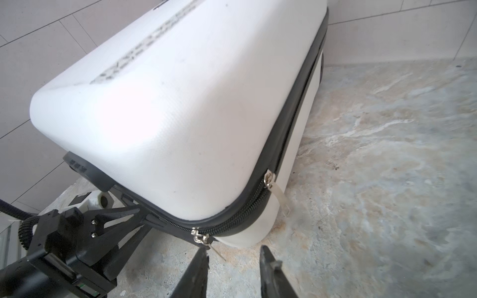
In standard pixel coordinates, does the zipper slider located at (269, 178) have a smaller x-coordinate than the luggage located at (178, 112)?
Answer: no
In a re-render with exponential distance fog, which would show stronger contrast, the zipper slider located at (269, 178) or the luggage located at (178, 112)?
Answer: the luggage
Moving the center of a region of interest from the luggage located at (178, 112) over to the zipper slider located at (269, 178), is the horizontal move to the left or right?
Answer: right
